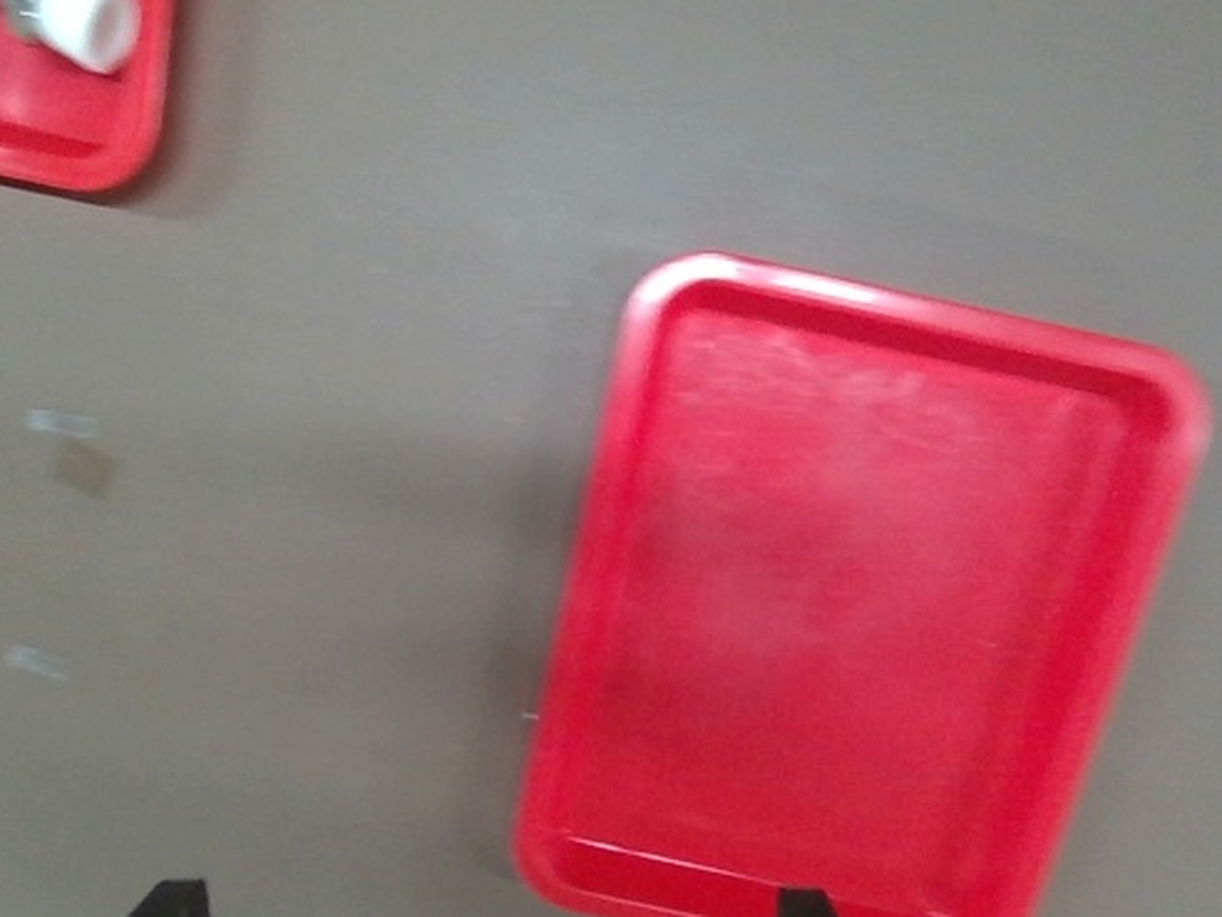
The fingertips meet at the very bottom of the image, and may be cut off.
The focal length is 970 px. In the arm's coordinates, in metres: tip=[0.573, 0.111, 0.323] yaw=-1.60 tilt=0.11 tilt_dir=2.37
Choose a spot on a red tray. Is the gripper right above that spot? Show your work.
Red tray: pixel (882, 515)
Spot straight below the gripper: (581, 562)
Offset right in the picture ≈ 0.148 m
Offset up in the picture ≈ 0.018 m
Picture right, in the arm's axes = (cos(yaw), sin(yaw)) = (cos(-1.60), sin(-1.60)) = (-0.029, -1.000)
Picture up, in the arm's axes = (-sin(yaw), cos(yaw)) = (1.000, -0.029)
Move = offset right × picture right + offset up × picture up = 0.148 × (-0.029, -1.000) + 0.018 × (1.000, -0.029) = (0.014, -0.149) m
Goal = tip + move = (0.573, 0.111) + (0.014, -0.149) = (0.587, -0.038) m
Length of the move = √(0.014² + (-0.149)²) = 0.150 m
Lined up (within 0.02 m)? 0.150 ≥ 0.02, so no
